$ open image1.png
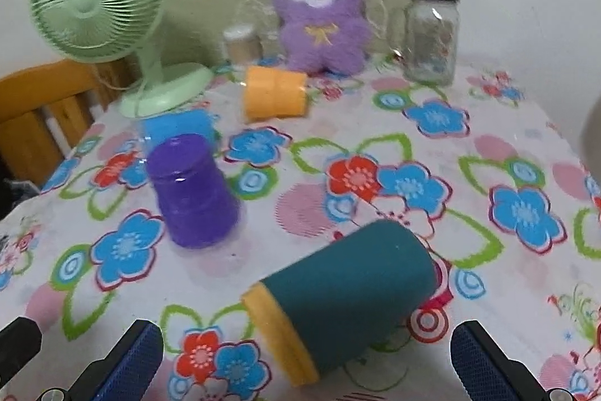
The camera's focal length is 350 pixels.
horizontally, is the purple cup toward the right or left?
left
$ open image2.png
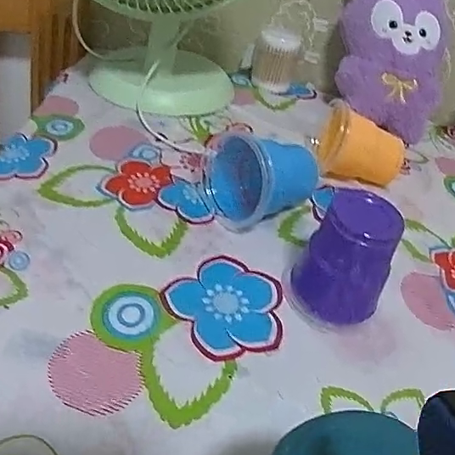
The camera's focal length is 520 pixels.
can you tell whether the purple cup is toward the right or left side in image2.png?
right
